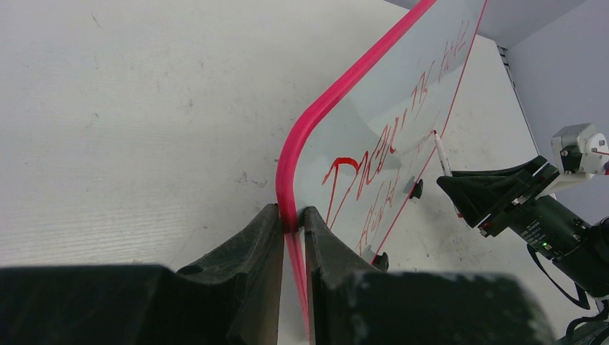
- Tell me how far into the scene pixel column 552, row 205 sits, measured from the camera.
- approximately 13.5 inches
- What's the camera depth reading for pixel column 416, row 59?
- approximately 8.4 inches
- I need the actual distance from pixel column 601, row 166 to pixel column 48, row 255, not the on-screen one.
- approximately 20.1 inches
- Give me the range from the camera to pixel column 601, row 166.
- approximately 11.6 inches
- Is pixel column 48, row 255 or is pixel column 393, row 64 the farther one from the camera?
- pixel column 48, row 255
